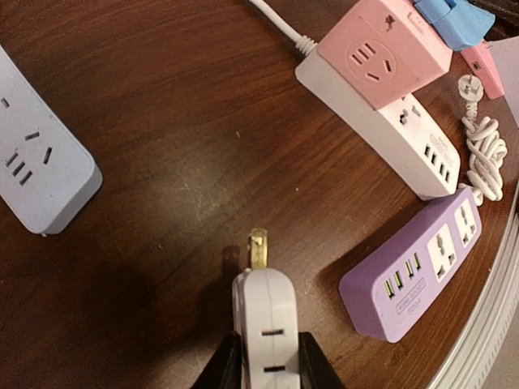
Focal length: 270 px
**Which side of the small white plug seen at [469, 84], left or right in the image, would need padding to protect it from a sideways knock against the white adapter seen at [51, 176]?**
Left.

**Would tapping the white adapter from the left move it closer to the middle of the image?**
Yes.

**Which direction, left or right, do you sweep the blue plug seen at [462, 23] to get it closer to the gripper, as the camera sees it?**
Left.

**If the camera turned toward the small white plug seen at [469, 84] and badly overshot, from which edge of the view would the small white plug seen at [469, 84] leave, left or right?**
Left.

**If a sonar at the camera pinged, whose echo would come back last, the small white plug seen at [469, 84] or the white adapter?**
The small white plug.

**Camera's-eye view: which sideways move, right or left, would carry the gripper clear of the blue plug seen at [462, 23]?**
Left.

